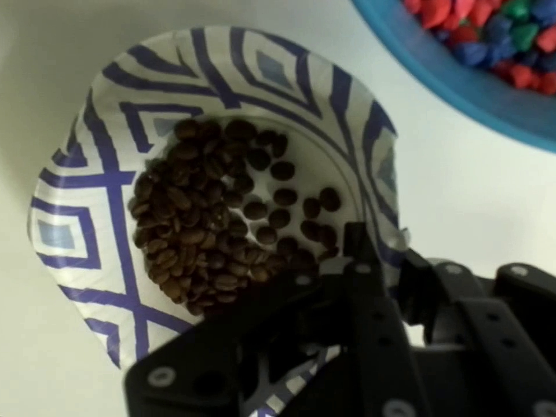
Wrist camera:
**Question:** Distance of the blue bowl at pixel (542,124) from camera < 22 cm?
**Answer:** yes

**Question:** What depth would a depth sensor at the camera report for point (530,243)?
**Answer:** 18.0 cm

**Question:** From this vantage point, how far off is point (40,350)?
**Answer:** 23.1 cm

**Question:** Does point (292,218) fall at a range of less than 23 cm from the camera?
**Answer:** yes

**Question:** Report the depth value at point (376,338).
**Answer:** 9.0 cm

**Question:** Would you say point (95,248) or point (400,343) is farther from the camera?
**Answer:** point (95,248)

